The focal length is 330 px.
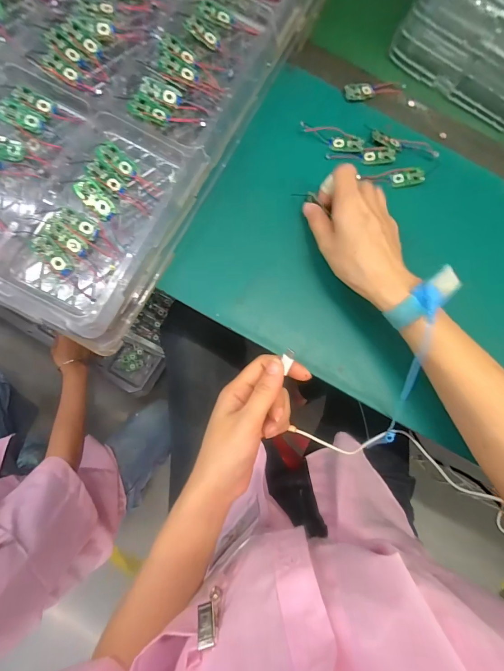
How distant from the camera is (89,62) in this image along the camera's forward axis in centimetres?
32.3

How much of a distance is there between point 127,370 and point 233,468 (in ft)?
2.023

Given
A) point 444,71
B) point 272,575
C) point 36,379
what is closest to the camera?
point 272,575

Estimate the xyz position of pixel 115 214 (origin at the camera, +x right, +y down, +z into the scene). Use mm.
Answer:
(-126, -111, 308)

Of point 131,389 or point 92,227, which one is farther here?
point 131,389

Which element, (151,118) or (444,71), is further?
(444,71)

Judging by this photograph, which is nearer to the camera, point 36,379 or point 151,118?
point 151,118

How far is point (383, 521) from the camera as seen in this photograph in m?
0.421

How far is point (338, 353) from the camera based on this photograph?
348 mm

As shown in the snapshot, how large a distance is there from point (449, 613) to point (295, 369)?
0.183 meters

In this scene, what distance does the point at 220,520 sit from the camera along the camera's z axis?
28.5 centimetres

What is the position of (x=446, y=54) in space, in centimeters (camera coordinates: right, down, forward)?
(21.1, -30.5, 36.3)

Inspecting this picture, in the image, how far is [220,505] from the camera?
278mm

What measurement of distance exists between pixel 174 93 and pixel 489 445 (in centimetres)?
42.3

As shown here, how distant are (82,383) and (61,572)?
32.3 centimetres

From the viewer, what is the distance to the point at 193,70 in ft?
1.087

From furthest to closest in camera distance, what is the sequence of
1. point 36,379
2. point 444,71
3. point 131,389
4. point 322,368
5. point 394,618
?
1. point 36,379
2. point 131,389
3. point 444,71
4. point 322,368
5. point 394,618

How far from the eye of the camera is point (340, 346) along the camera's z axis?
1.150 feet

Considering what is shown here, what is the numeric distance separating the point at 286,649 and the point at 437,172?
43.9 cm

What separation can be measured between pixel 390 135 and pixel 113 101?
0.291 meters

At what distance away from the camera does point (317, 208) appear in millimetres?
331

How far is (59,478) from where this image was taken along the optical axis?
1.770ft

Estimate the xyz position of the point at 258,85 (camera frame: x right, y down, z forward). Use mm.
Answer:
(7, -256, 343)
